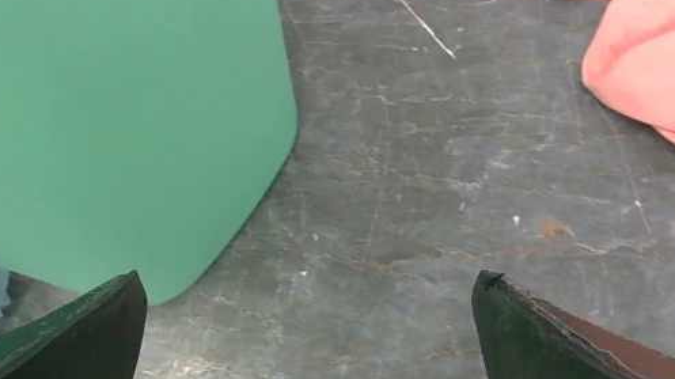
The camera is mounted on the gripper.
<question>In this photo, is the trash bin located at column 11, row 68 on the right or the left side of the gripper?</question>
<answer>Left</answer>
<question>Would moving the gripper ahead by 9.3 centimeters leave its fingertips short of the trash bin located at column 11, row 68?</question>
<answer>No</answer>
